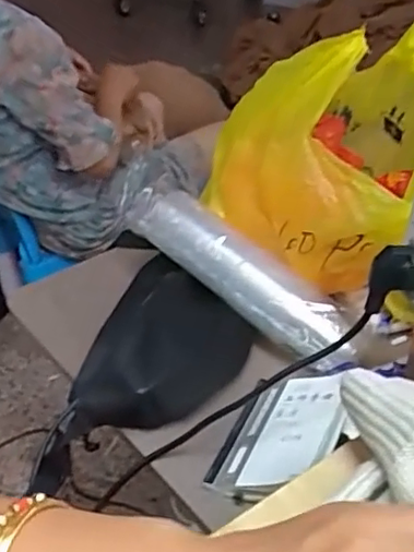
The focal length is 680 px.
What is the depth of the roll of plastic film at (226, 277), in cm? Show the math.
Edge pixels: (134, 196), (330, 343)
Actual size ≈ 25.9 cm
Apparent size = √((330 − 134)² + (343 − 196)²) = 245 px
Distance from the camera = focal length × actual size / apparent size = 680 × 25.9 / 245 = 71.9 cm
